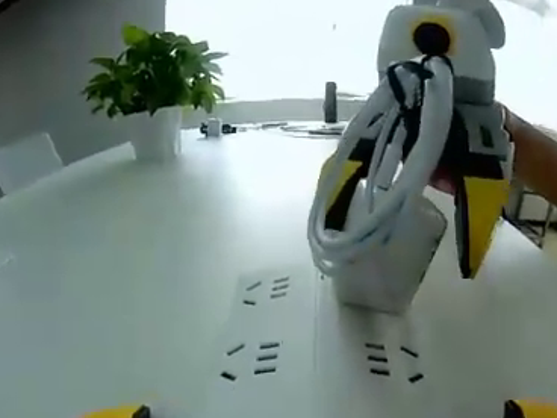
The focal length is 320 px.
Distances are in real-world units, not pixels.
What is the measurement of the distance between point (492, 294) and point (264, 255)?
174mm

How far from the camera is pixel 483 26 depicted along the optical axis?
0.15m

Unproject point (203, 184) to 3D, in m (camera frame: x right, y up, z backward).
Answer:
(-0.113, 0.039, -0.475)

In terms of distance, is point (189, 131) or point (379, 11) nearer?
point (189, 131)

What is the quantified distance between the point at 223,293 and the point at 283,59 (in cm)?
221.6

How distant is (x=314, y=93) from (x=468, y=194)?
2.23 meters

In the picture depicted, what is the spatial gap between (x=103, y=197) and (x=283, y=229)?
13.42 inches

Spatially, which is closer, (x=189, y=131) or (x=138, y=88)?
(x=138, y=88)

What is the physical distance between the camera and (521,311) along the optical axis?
15.6 centimetres

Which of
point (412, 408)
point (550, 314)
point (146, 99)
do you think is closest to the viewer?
point (412, 408)

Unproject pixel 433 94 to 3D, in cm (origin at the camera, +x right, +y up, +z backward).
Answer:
(5.9, 4.7, -11.0)

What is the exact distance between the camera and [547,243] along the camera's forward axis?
184.5 centimetres

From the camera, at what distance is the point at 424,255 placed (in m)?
0.12

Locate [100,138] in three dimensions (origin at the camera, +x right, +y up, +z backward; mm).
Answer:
(-1382, 588, -2175)

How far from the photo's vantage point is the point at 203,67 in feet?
2.44

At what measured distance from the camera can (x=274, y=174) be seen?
500 millimetres

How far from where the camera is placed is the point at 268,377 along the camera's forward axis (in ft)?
0.35

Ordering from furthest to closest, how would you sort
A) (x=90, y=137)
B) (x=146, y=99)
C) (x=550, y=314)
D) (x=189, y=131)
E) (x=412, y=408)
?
1. (x=90, y=137)
2. (x=189, y=131)
3. (x=146, y=99)
4. (x=550, y=314)
5. (x=412, y=408)

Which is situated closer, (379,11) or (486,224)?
(486,224)

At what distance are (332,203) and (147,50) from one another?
0.73 metres

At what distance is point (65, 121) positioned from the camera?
2111mm

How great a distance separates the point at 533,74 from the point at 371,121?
2.84 metres

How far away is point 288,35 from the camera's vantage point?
2.05 meters
